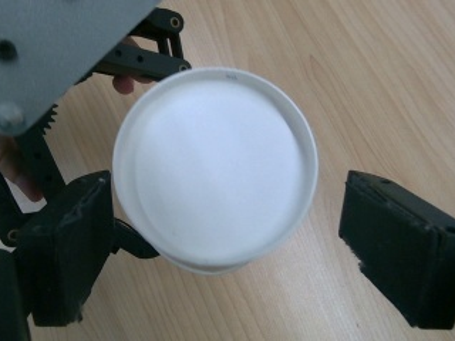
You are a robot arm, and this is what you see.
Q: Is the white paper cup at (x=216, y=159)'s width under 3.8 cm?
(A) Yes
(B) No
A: (B)
